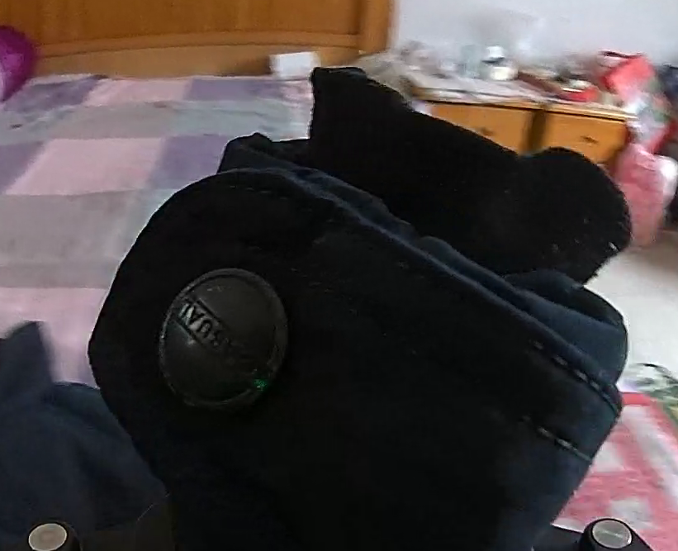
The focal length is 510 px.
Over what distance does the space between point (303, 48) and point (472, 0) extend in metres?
0.688

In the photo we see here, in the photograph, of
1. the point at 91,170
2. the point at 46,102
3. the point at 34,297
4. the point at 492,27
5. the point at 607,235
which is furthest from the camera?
the point at 492,27

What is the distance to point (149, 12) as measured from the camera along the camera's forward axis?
153.3 centimetres

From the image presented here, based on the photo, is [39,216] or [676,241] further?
[676,241]

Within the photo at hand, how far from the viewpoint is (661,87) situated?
6.249 feet

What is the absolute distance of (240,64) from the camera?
1.691 metres

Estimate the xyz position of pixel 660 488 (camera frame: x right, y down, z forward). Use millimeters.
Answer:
(345, 230, 431)

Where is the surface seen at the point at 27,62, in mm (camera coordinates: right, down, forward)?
(-1105, -753, 1445)

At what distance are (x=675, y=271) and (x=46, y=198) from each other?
217.7 cm

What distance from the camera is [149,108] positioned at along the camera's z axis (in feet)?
4.356

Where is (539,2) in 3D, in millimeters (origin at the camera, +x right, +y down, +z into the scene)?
(821, -1103, 1740)

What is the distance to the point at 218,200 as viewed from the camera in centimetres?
7.1

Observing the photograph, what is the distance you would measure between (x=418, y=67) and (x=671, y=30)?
137.0 centimetres

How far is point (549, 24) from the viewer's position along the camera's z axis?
1793mm

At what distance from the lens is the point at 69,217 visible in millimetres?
792

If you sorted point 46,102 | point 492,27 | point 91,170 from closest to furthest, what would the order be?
point 91,170, point 46,102, point 492,27

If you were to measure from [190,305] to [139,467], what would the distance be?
1.072 feet

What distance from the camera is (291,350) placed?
0.063 meters

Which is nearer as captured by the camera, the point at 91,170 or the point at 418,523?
the point at 418,523

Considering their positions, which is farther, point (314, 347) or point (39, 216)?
point (39, 216)

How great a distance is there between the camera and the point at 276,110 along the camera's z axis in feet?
4.438

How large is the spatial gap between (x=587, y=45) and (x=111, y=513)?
7.563ft

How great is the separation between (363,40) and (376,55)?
72mm
